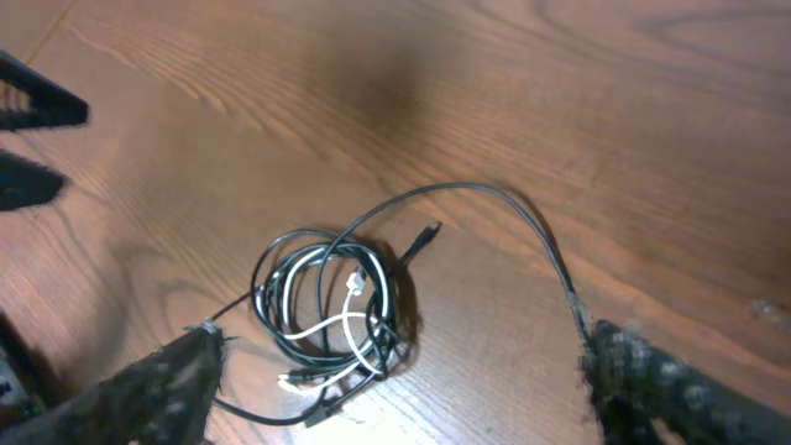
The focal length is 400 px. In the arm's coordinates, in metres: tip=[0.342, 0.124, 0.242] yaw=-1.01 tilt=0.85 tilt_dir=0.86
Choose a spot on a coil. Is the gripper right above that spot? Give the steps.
Coil: at (329, 303)
Where the gripper would land: (494, 375)
Offset right in the image ≈ -0.148 m
Offset up in the image ≈ 0.063 m
Image right, in the arm's axes = (cos(yaw), sin(yaw)) = (cos(-1.01), sin(-1.01)) = (0.532, -0.847)
Image up, in the arm's axes = (-sin(yaw), cos(yaw)) = (0.847, 0.532)
Move = offset right × image right + offset up × image up = -0.148 × (0.532, -0.847) + 0.063 × (0.847, 0.532) = (-0.025, 0.159) m
Goal = tip + move = (0.342, 0.124) + (-0.025, 0.159) = (0.317, 0.283) m
Distance to move = √((-0.025)² + 0.159²) = 0.161 m
Lined up (within 0.02 m)? 0.161 ≥ 0.02, so no
